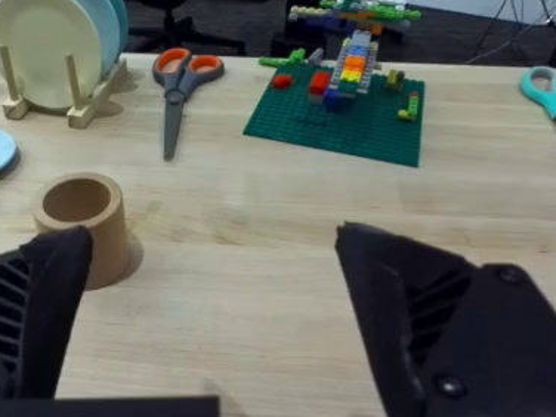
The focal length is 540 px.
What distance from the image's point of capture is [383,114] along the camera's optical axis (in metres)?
0.549

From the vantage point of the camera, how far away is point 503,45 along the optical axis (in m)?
2.697

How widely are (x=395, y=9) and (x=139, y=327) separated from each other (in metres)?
0.369

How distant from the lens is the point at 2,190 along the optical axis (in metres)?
0.422

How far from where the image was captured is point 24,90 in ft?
1.638

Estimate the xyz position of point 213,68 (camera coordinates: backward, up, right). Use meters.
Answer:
(-0.594, 0.156, -0.072)

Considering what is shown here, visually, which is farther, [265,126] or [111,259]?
[265,126]

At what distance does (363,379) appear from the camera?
32.7cm

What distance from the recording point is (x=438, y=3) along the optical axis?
2864 millimetres

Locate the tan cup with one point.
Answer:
[85,219]

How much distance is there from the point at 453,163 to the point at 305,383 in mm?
269

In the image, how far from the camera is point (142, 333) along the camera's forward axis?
0.334 meters

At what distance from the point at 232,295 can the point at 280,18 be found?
2741 mm

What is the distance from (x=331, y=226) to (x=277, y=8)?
9.200 ft

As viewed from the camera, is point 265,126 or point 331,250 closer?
point 331,250

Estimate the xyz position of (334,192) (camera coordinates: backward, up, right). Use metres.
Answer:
(-0.455, 0.013, 0.046)

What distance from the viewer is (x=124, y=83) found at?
568 millimetres

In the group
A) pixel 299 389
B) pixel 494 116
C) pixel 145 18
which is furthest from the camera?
pixel 145 18
